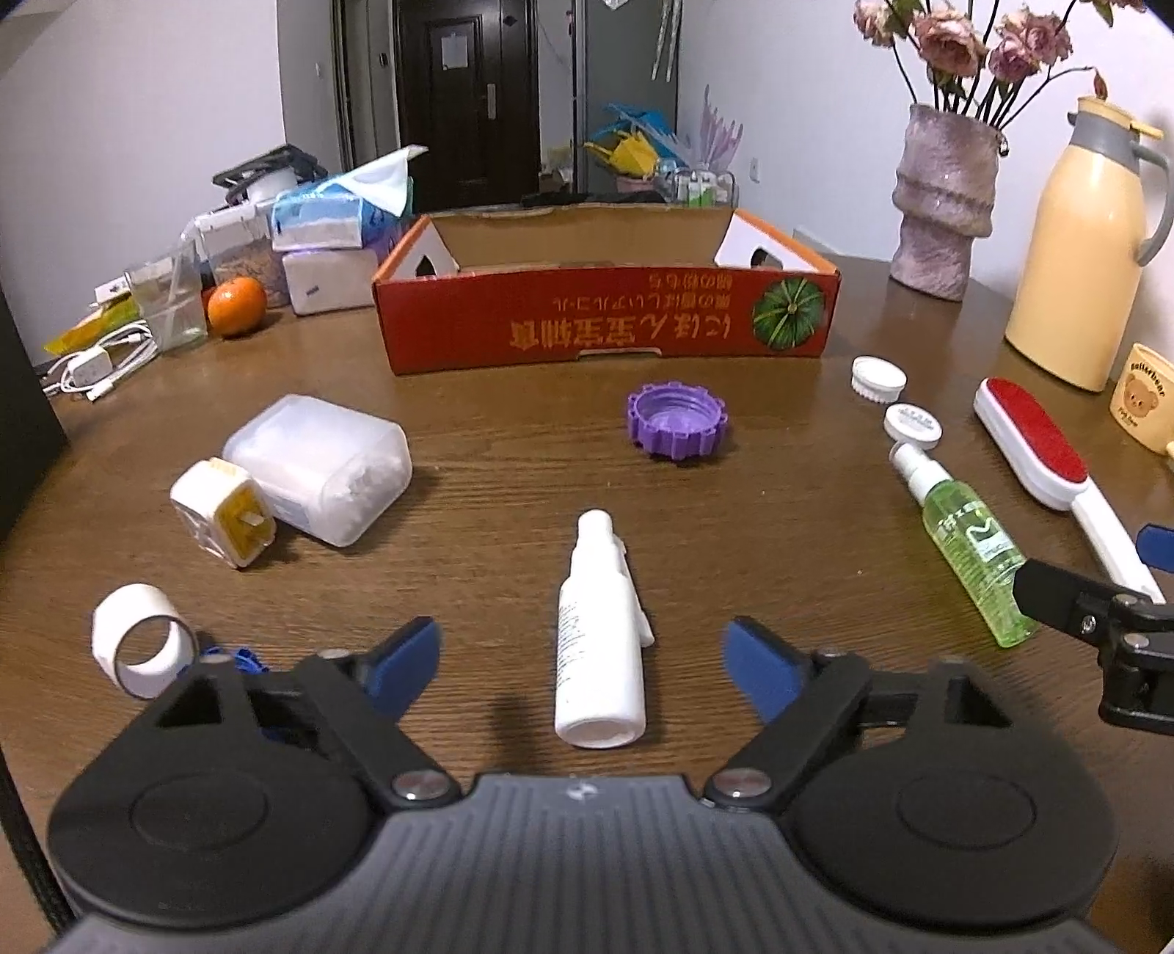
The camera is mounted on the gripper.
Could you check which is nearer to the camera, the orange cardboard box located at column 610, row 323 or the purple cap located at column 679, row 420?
the purple cap

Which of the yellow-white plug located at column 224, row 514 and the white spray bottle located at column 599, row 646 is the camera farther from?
the yellow-white plug

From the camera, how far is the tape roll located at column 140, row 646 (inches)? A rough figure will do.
about 7 inches

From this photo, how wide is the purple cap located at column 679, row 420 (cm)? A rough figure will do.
about 6 centimetres

